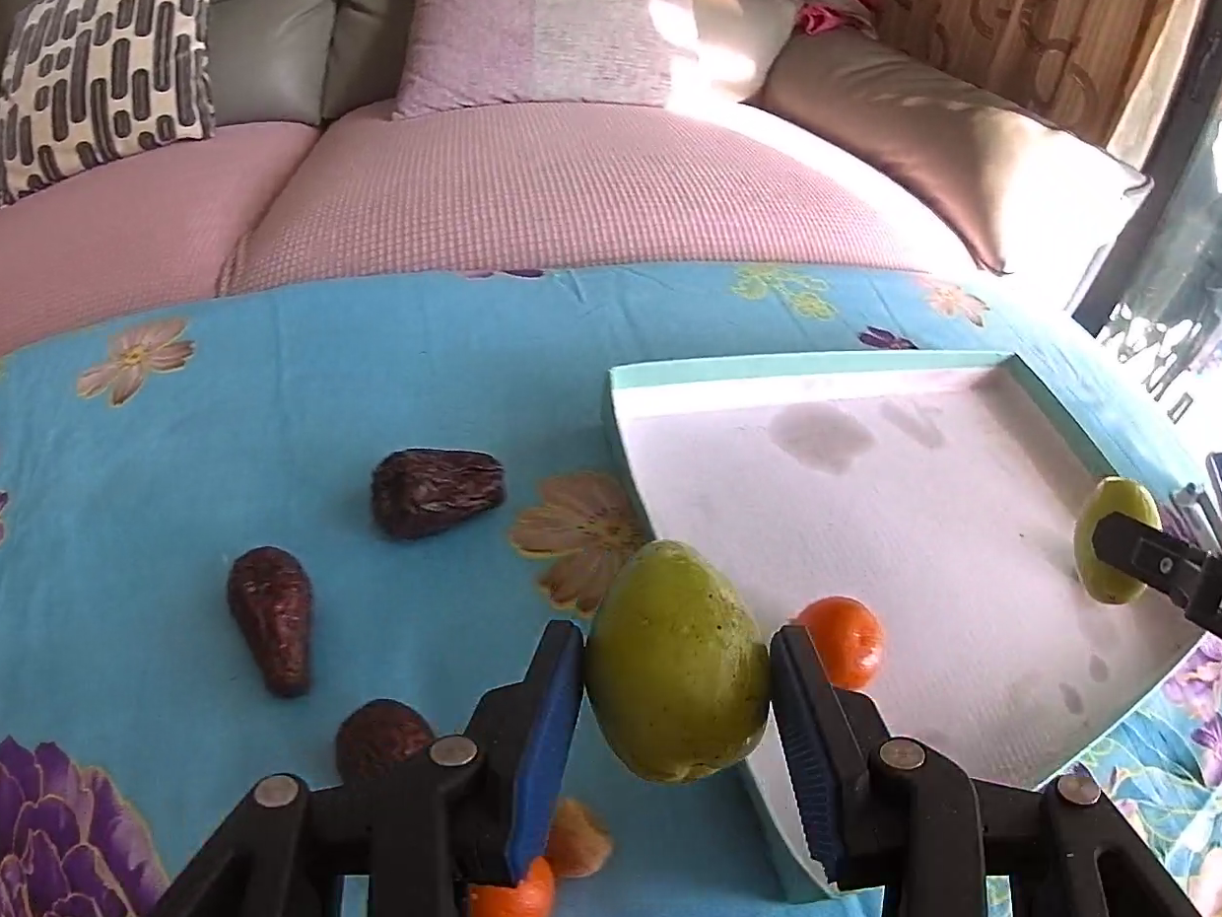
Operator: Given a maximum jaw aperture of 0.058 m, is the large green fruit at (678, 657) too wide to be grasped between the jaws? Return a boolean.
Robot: False
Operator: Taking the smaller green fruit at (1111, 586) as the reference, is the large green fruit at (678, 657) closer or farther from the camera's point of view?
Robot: Closer.
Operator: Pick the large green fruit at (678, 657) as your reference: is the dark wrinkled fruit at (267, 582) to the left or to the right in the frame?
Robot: Left.
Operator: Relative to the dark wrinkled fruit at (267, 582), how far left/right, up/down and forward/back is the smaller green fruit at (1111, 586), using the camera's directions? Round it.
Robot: Right: 0.30 m, down: 0.00 m and forward: 0.00 m.
